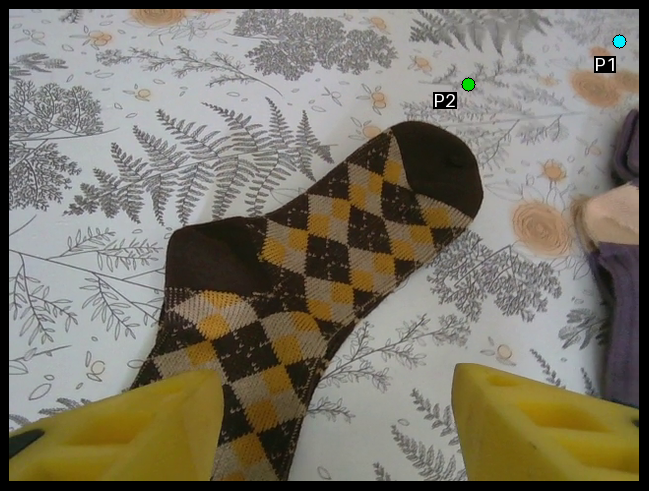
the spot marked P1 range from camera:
36.6 centimeters
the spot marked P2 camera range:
30.5 centimeters
